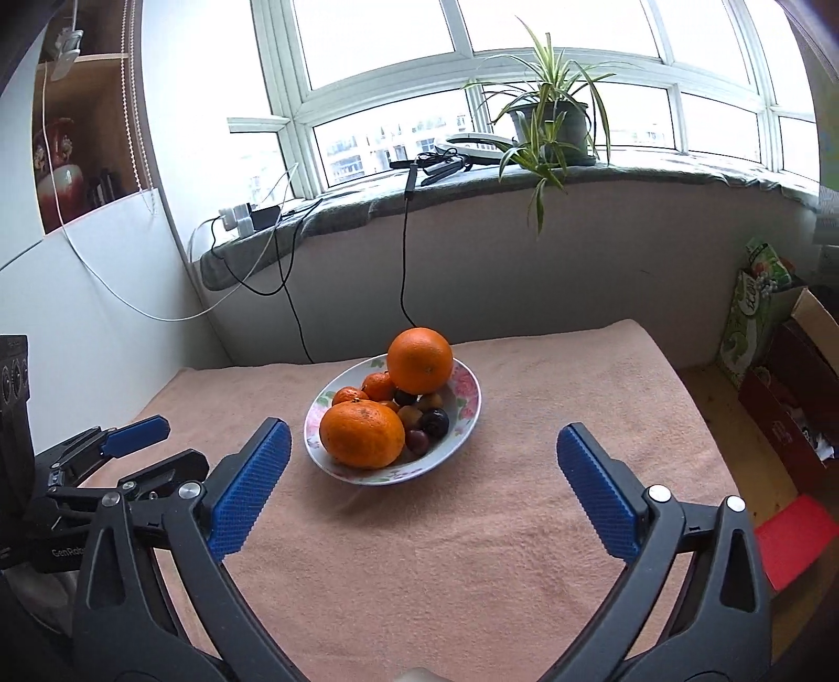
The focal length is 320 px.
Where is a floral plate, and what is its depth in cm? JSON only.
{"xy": [461, 394], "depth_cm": 31.0}
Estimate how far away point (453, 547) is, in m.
0.196
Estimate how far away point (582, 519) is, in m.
0.186
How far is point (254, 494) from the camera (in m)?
0.078
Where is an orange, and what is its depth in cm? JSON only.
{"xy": [420, 361], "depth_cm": 28.9}
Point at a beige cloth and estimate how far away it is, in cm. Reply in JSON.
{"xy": [473, 569], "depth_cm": 17.6}
